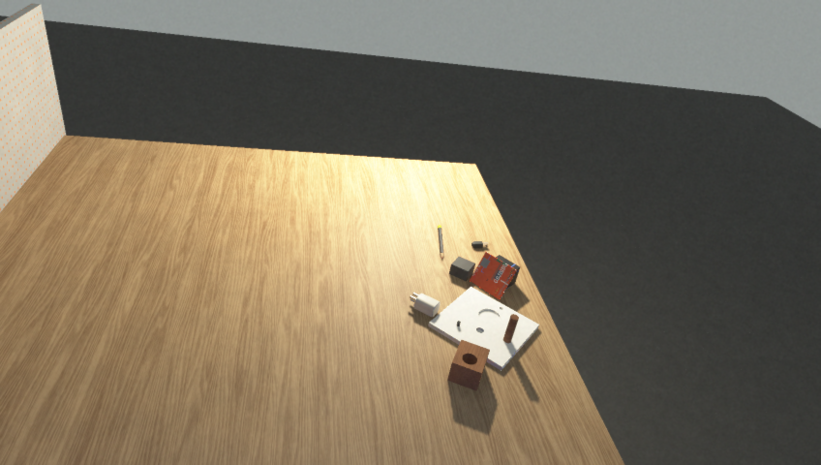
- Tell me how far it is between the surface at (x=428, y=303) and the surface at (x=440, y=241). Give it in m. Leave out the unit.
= 0.262
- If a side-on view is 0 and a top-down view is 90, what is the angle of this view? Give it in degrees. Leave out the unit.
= 33
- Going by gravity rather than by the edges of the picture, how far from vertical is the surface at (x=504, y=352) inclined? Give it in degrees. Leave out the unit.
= 90
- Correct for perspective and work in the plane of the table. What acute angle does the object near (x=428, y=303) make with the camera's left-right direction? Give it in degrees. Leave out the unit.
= 30
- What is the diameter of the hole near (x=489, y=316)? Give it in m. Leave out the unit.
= 0.046
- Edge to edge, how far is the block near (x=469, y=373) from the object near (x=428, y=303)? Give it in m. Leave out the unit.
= 0.108
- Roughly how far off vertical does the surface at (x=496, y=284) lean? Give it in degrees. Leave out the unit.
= 33
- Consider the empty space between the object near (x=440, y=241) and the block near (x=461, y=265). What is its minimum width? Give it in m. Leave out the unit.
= 0.035
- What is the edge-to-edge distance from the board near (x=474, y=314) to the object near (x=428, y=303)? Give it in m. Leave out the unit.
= 0.007
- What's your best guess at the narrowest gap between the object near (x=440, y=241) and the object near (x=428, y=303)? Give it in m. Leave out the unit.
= 0.167
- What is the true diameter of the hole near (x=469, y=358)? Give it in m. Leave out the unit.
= 0.028
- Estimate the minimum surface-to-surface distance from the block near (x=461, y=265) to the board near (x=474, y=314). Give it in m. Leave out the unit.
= 0.028
